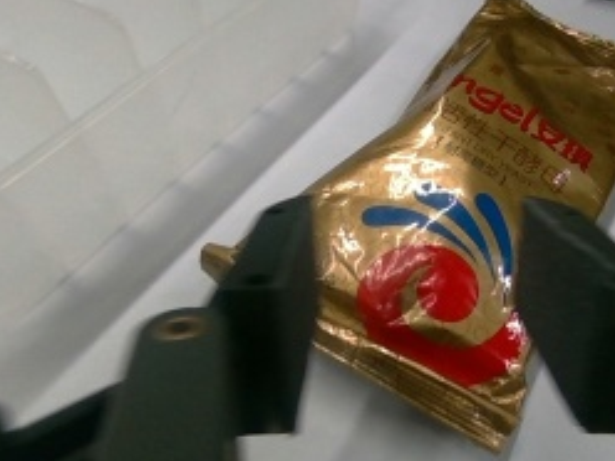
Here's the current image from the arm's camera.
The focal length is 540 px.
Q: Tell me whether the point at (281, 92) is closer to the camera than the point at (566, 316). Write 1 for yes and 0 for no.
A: 0
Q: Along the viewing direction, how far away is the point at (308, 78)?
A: 246 mm
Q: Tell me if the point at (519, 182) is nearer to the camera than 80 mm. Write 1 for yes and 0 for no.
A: 0
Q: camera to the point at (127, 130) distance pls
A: 167 mm
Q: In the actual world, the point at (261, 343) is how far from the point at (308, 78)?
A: 185 mm
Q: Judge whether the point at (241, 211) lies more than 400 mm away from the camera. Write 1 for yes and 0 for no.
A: 0
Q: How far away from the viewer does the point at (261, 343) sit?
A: 82 mm
